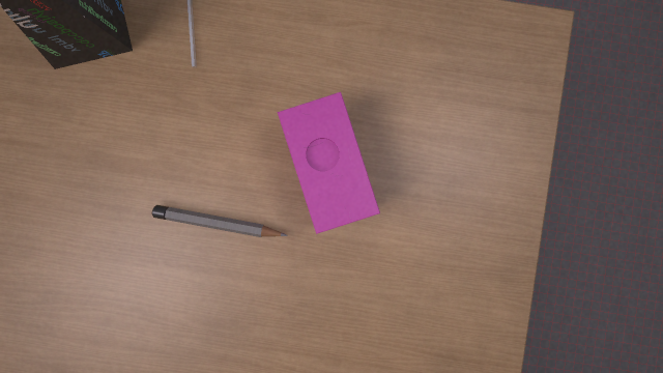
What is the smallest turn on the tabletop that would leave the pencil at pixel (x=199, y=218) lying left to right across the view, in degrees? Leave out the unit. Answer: 10
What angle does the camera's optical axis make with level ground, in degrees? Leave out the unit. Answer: 89
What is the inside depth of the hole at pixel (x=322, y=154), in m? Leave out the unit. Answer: 0.003
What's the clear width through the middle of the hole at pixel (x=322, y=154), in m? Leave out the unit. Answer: 0.023
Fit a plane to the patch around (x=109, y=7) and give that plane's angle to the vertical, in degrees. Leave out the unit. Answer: 0
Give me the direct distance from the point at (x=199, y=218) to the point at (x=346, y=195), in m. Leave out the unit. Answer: 0.125
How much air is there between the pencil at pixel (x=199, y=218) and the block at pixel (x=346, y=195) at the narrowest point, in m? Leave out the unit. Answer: 0.026
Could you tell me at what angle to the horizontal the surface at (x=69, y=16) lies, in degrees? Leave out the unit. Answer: 90
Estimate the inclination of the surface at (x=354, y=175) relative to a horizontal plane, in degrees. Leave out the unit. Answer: 0
